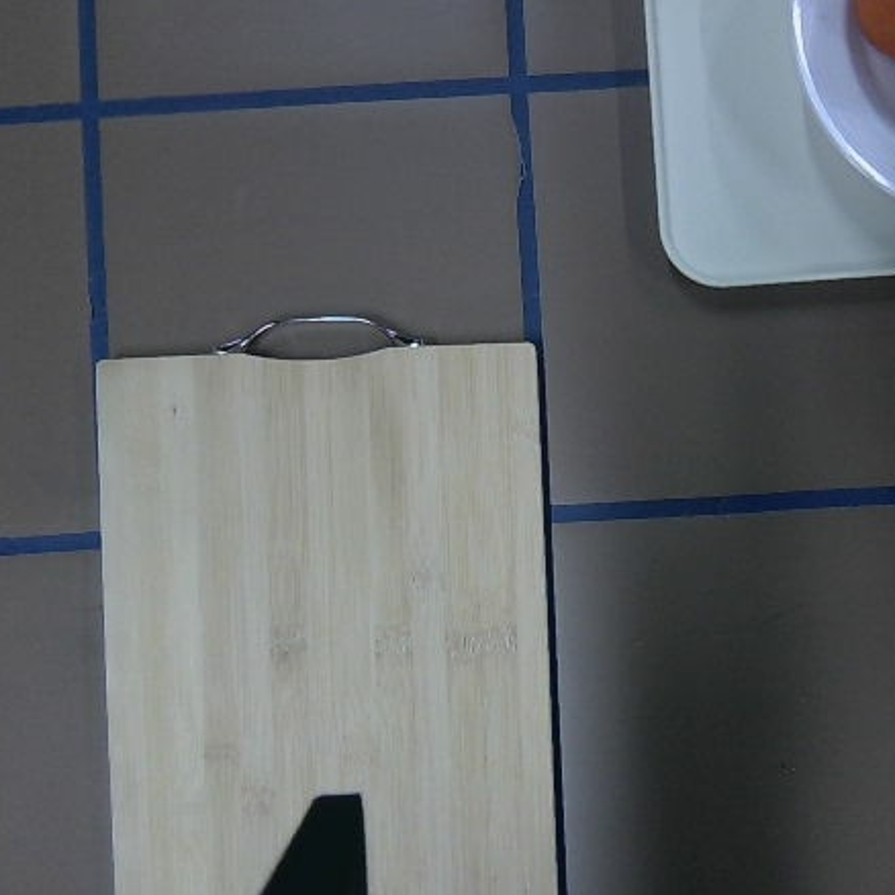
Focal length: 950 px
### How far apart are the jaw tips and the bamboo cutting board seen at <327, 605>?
It's 38.8 cm.

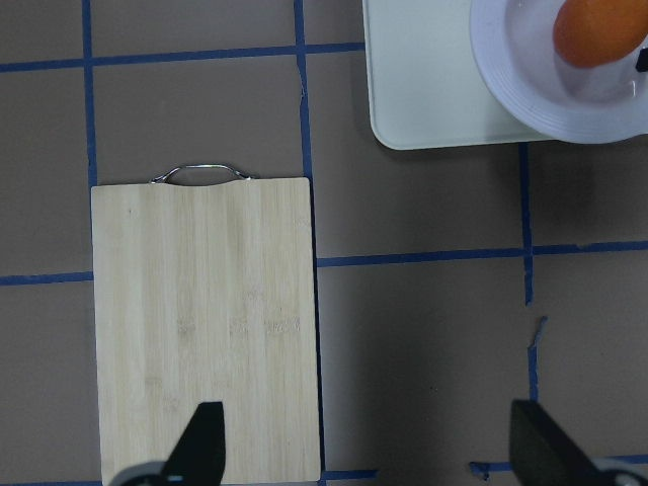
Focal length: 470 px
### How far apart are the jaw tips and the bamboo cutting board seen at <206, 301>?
It's 38.8 cm.

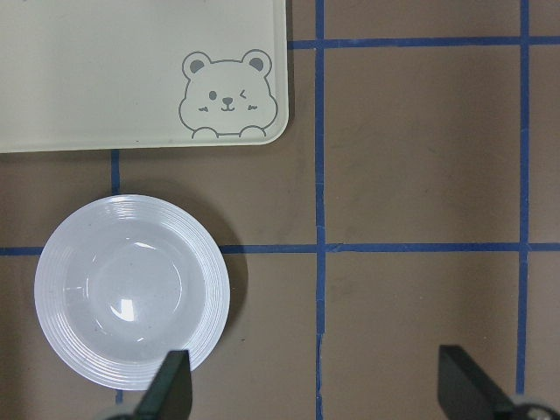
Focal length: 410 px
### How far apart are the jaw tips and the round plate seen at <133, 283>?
It's 37.5 cm.

